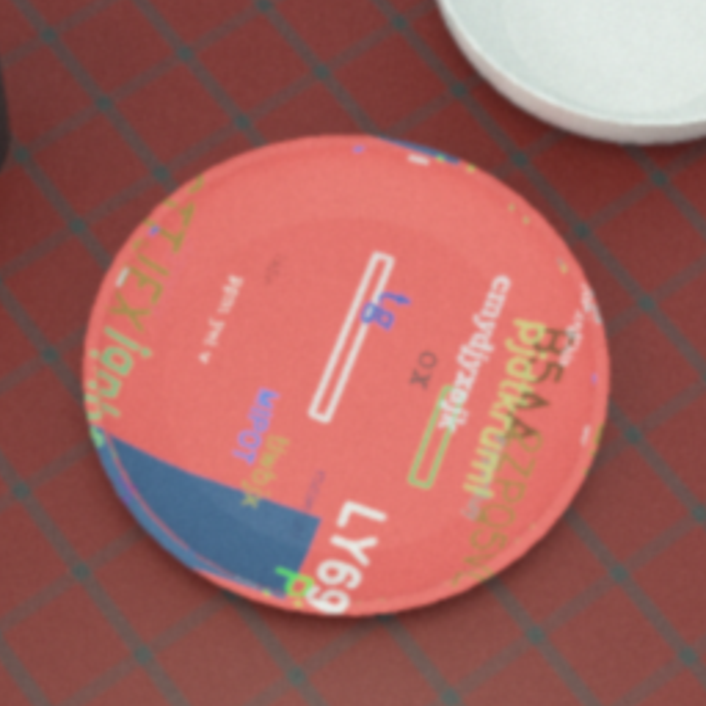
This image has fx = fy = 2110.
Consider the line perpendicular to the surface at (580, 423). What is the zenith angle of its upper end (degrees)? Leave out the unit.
38
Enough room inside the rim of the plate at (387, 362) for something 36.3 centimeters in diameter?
No
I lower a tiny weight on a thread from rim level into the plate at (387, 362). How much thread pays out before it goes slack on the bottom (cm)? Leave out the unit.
1.4
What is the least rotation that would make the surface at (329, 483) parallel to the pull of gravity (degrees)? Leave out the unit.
90
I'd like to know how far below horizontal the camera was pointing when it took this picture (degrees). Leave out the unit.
65
